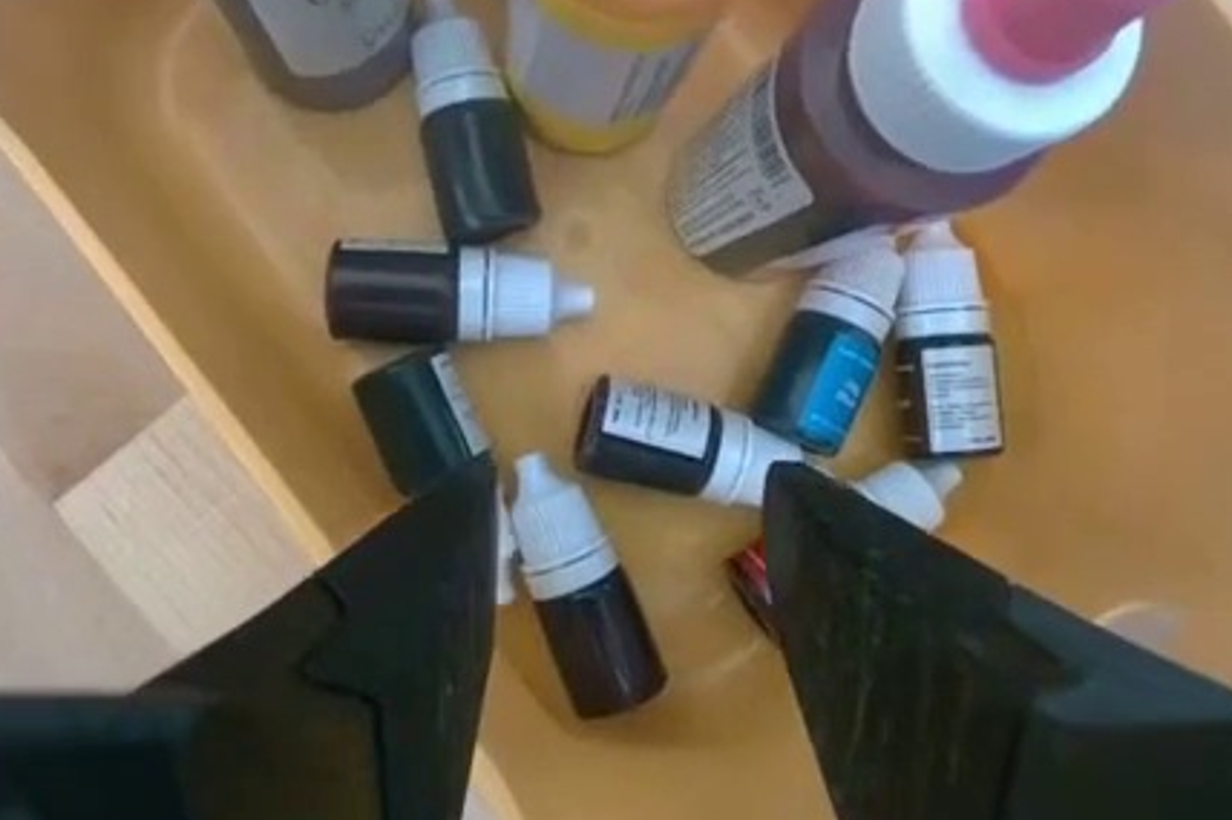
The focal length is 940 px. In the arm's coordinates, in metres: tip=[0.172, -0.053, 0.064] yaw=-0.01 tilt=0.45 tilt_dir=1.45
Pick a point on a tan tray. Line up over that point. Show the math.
Tan tray: at (70, 105)
Spot straight below the gripper: (599, 468)
Offset right in the picture: about -0.095 m
Offset up in the picture: about 0.064 m
Picture right, in the arm's axes = (cos(yaw), sin(yaw)) = (cos(-0.01), sin(-0.01)) = (1.000, -0.010)
Picture up, in the arm's axes = (-sin(yaw), cos(yaw)) = (0.010, 1.000)
Move = offset right * picture right + offset up * picture up = -0.095 * (1.000, -0.010) + 0.064 * (0.010, 1.000) = (-0.094, 0.065) m
Target = tip + move = (0.172, -0.053) + (-0.094, 0.065) = (0.078, 0.012) m
Length of the move = sqrt((-0.094)^2 + 0.065^2) = 0.114 m
Already lined up (within 0.02 m)? 0.114 >= 0.02, so no
